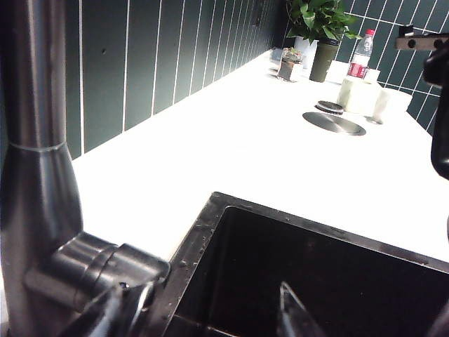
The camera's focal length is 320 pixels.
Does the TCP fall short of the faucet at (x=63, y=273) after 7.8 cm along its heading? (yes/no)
No.
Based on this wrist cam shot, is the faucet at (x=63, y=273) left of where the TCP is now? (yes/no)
Yes.
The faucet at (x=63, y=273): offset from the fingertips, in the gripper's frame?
Left by 7.5 cm; down by 4.5 cm; forward by 5.0 cm.
